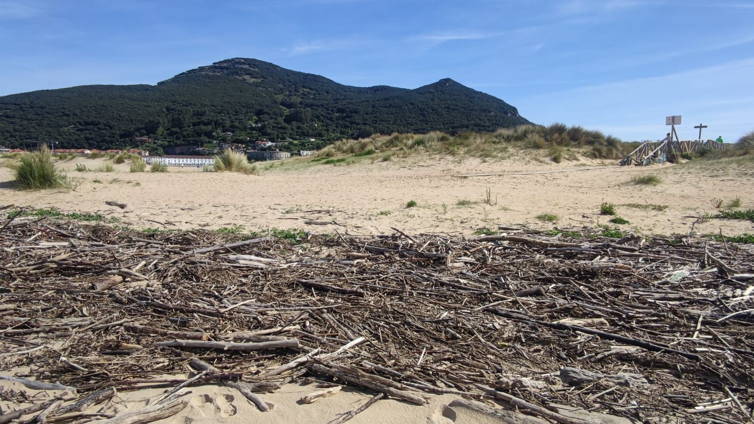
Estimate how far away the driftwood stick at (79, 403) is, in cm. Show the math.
Edges: (53, 416), (115, 389)
Physical size ~ 36.0 cm
Size in pixels = sqrt((115 - 53)**2 + (416 - 389)**2) = 68 px
Focal length ~ 450 px
Distance from the camera = focal length * physical size / size in pixels = 450 * 36.0 / 68 = 238.2 cm
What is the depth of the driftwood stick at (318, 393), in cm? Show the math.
Edges: (300, 401), (341, 386)
Physical size ~ 24.1 cm
Size in pixels = sqrt((341 - 300)**2 + (401 - 386)**2) = 44 px
Distance from the camera = focal length * physical size / size in pixels = 450 * 24.1 / 44 = 246.5 cm
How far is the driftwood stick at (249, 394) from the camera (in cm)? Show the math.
Edges: (228, 380), (269, 410)
Physical size ~ 28.2 cm
Size in pixels = sqrt((269 - 228)**2 + (410 - 380)**2) = 51 px
Distance from the camera = focal length * physical size / size in pixels = 450 * 28.2 / 51 = 248.8 cm
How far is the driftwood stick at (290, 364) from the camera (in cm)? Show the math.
Edges: (259, 377), (320, 350)
Physical size ~ 40.4 cm
Size in pixels = sqrt((320 - 259)**2 + (377 - 350)**2) = 67 px
Distance from the camera = focal length * physical size / size in pixels = 450 * 40.4 / 67 = 271.3 cm
